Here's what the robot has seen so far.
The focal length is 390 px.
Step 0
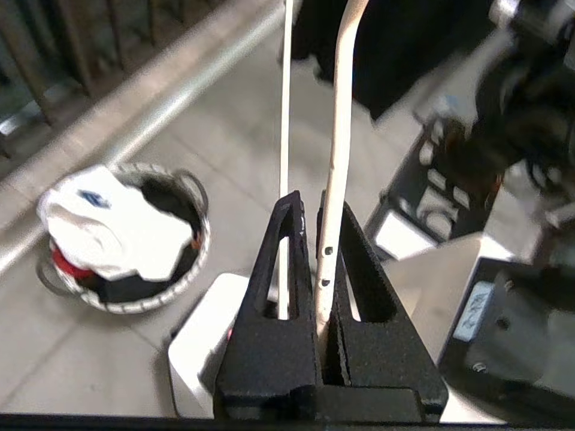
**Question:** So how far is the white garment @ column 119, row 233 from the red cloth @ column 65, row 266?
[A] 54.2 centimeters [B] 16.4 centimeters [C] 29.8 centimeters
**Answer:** B

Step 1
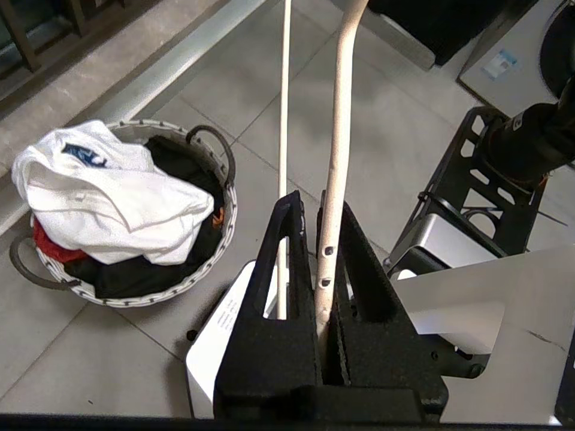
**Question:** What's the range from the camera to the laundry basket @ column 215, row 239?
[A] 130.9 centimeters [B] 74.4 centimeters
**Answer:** B

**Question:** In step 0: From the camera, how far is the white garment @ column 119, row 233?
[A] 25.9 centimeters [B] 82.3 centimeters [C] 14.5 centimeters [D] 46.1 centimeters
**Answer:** B

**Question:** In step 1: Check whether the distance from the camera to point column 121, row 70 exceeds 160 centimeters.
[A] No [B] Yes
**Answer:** A

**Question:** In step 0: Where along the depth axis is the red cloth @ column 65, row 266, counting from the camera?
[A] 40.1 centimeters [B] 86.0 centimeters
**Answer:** B

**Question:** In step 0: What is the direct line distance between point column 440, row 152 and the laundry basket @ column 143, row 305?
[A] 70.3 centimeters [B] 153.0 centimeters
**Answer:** A

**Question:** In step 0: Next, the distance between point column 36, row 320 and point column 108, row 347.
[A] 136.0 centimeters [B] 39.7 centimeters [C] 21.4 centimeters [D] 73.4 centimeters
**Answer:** C

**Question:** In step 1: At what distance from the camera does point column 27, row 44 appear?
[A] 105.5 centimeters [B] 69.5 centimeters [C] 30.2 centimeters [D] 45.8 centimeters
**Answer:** B

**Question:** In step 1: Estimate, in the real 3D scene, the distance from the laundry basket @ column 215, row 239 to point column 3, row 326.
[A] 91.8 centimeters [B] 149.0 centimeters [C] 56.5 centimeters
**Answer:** C

